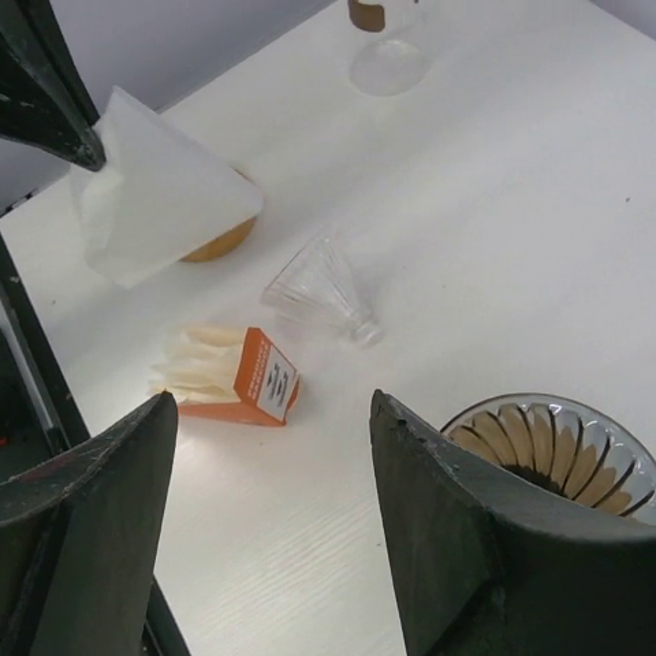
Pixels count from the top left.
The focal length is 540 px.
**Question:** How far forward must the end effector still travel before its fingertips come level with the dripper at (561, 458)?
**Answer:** About 44 millimetres along the axis.

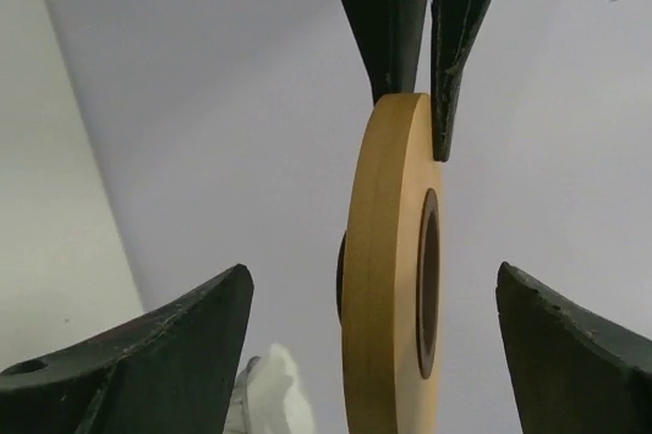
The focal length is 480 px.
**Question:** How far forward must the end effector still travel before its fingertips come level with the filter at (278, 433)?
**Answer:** About 15 millimetres along the axis.

